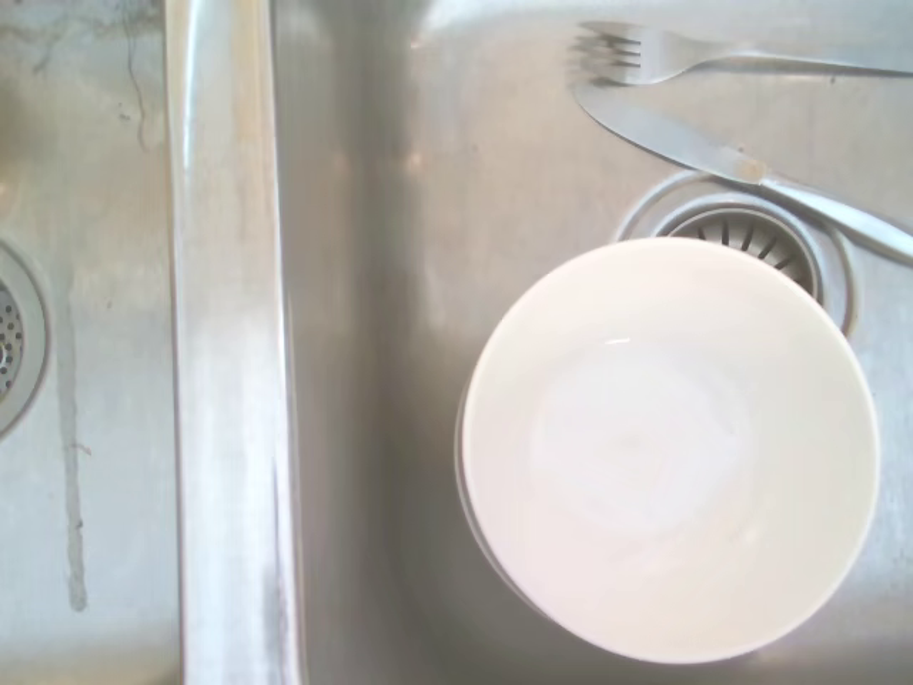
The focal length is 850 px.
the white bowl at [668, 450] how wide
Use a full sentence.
For the white bowl at [668, 450], the width is 6 in.
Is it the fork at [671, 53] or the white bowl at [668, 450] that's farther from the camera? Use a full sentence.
Between the fork at [671, 53] and the white bowl at [668, 450], the more distant from the lens is the fork.
